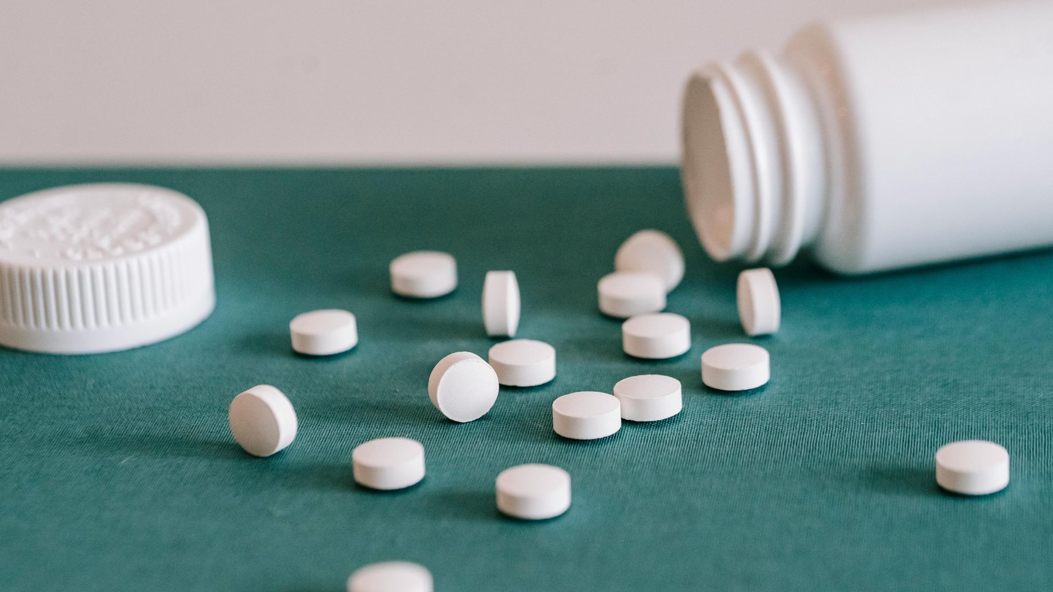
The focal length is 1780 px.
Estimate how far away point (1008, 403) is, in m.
0.248
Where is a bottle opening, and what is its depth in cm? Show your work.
Location: (713, 166)
Opposite edges: (705, 72), (724, 259)
Size in the image = √((724 − 705)² + (259 − 72)²) = 188 px
True size ≈ 3.2 cm
Distance from the camera = focal length × true size / size in the image = 1780 × 3.2 / 188 = 30.3 cm
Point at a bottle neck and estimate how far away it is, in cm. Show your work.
Location: (753, 159)
Opposite edges: (742, 56), (762, 260)
Size in the image = √((762 − 742)² + (260 − 56)²) = 205 px
True size ≈ 3.2 cm
Distance from the camera = focal length × true size / size in the image = 1780 × 3.2 / 205 = 27.8 cm
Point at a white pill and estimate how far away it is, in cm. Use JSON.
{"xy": [533, 491], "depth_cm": 22.1}
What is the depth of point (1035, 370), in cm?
25.7
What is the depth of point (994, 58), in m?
0.277
